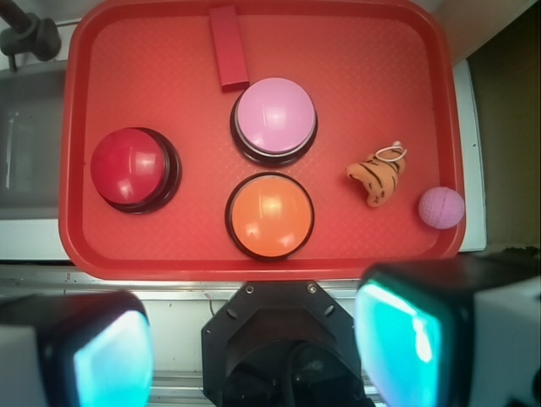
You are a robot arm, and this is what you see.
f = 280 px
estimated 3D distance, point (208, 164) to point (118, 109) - 4in
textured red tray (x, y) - (152, 247)
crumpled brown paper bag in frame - No
